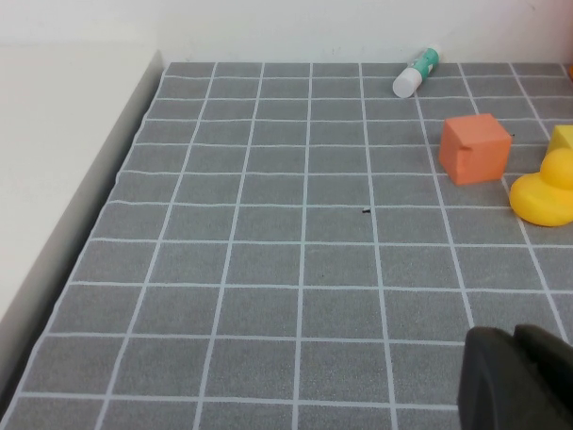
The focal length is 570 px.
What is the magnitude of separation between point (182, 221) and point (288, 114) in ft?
0.578

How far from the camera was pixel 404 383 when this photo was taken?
0.315 metres

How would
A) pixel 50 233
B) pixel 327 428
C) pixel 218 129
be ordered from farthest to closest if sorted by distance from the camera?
pixel 218 129 > pixel 50 233 > pixel 327 428

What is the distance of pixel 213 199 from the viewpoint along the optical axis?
1.473 ft

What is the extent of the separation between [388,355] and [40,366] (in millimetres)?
202

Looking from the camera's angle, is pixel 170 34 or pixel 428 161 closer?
pixel 428 161

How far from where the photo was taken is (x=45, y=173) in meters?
0.457

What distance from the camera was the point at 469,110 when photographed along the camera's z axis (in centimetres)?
54.4

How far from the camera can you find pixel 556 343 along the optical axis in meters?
0.101

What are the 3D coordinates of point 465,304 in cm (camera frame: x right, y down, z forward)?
(11.2, 5.6, 35.9)

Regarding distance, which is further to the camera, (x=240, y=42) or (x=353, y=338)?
(x=240, y=42)

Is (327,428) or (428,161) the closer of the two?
(327,428)

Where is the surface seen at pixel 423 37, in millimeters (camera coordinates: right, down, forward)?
(142, -184, 596)

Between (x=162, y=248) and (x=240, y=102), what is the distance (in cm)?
21.7

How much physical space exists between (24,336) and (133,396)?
94 mm

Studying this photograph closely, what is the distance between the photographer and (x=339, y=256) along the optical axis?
0.395 meters

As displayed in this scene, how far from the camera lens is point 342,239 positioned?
408mm

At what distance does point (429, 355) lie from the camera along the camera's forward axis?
0.330 metres

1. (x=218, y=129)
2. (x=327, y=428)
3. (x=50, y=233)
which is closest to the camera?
(x=327, y=428)

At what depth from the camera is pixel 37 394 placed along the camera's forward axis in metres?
0.316

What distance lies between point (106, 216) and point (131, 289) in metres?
0.084

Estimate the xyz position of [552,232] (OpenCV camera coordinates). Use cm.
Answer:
(18.8, 1.2, 40.7)

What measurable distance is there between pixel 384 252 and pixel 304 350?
101mm
